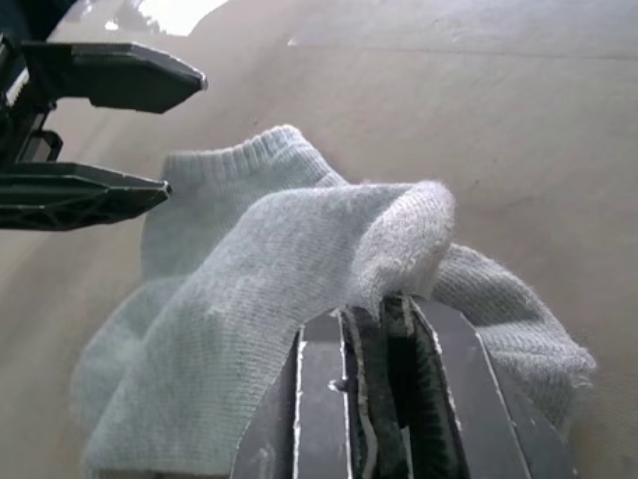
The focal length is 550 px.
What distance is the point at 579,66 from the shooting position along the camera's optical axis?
149mm

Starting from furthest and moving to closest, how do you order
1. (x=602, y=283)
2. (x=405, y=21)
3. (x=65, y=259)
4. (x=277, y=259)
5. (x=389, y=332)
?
1. (x=65, y=259)
2. (x=405, y=21)
3. (x=277, y=259)
4. (x=602, y=283)
5. (x=389, y=332)

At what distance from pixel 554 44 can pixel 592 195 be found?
5.7 cm

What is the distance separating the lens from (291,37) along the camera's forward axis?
0.810 ft

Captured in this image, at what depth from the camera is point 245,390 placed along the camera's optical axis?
0.141m

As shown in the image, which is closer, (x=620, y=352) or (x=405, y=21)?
(x=620, y=352)

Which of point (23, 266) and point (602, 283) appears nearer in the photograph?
point (602, 283)

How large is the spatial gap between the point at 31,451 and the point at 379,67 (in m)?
0.203

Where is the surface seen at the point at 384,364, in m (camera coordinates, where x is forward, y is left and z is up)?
(0.078, -0.009, -0.018)

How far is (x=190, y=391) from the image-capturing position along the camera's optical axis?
154mm

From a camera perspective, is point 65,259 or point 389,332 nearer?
point 389,332

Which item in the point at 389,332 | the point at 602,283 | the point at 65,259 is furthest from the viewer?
the point at 65,259

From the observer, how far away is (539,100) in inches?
5.95

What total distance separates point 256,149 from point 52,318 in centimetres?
13.9

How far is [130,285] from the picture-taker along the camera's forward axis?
22.8cm

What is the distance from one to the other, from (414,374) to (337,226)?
7.5cm

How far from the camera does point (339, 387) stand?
69 millimetres

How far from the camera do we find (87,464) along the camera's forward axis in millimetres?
166

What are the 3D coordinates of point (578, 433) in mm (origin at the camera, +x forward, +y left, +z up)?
(101, -49, -37)

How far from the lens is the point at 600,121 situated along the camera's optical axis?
5.37 inches

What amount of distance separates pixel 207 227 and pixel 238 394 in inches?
3.09

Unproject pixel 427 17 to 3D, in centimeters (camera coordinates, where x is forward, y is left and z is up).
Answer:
(20.0, -3.9, 8.0)
